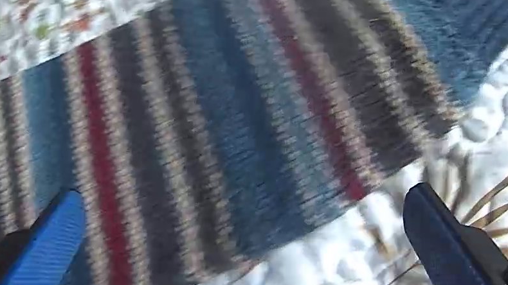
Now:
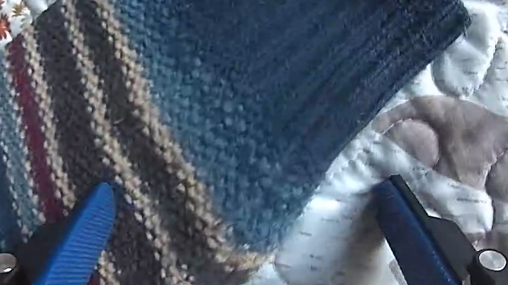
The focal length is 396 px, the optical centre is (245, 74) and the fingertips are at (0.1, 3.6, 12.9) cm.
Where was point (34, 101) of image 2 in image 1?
[277, 7]
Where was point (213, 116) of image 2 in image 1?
[436, 23]
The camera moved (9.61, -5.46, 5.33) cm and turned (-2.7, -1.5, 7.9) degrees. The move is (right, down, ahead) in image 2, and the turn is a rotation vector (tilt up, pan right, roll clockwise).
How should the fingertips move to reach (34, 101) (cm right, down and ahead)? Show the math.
Match in image 1: (277, 7)
Lens distortion: too large to triangulate
Depth ≈ 13.5 cm
Right of the camera ≈ -8.1 cm
Down from the camera ≈ 1.0 cm
Offset = (right, down, depth) − fingertips = (-8.1, 1.0, 13.5) − (0.1, 3.6, 12.9) = (-8.2, -2.6, 0.6) cm
Between the fingers? no
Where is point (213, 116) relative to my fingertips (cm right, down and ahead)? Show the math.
Match in image 1: (436, 23)
Lens distortion: too large to triangulate
Depth ≈ 11.2 cm
Right of the camera = (x − centre x) × depth ÷ focal length = (213 − 245) × 11.2 ÷ 396 = -0.9 cm
Down from the camera = (y − centre y) × depth ÷ focal length = (116 − 74) × 11.2 ÷ 396 = 1.2 cm
Offset = (right, down, depth) − fingertips = (-0.9, 1.2, 11.2) − (0.1, 3.6, 12.9) = (-1.0, -2.4, -1.7) cm
Between the fingers? no
